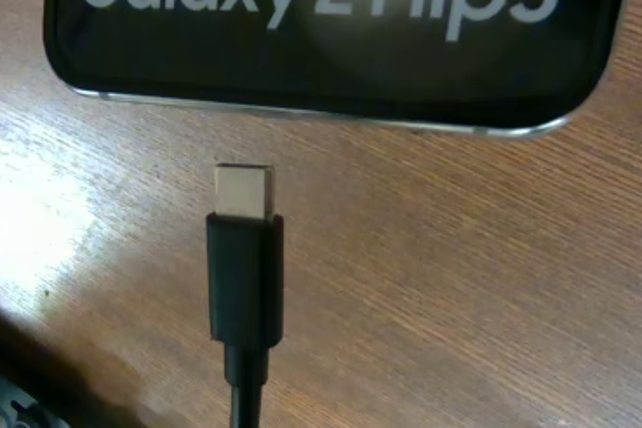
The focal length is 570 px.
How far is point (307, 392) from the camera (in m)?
0.303
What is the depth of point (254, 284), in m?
0.088
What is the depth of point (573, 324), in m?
0.241
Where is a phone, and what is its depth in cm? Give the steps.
Location: (435, 42)
Edge pixels: (46, 46), (611, 46)
Apparent size = 611 - 46 = 565 px
True size: about 6.8 cm
Depth = focal length * true size / apparent size = 570 * 6.8 / 565 = 6.9 cm
